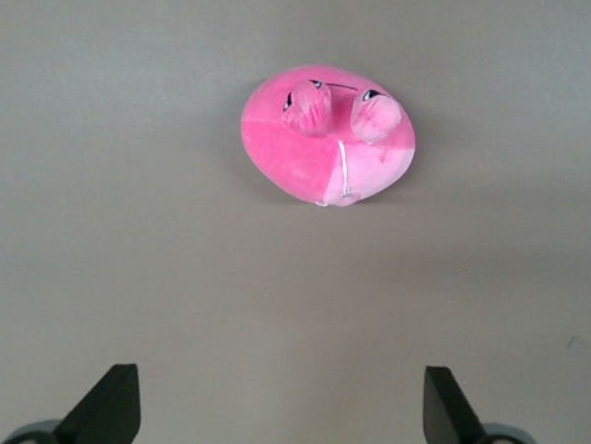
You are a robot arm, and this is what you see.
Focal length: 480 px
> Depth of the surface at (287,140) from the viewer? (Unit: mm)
About 486 millimetres.
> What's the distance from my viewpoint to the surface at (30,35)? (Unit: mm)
About 601 millimetres.
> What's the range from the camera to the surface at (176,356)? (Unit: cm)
About 67.4 centimetres.
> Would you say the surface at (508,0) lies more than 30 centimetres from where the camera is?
Yes.
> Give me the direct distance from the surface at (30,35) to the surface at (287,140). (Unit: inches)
About 14.6 inches.
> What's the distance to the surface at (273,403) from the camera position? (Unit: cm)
About 67.8 centimetres.
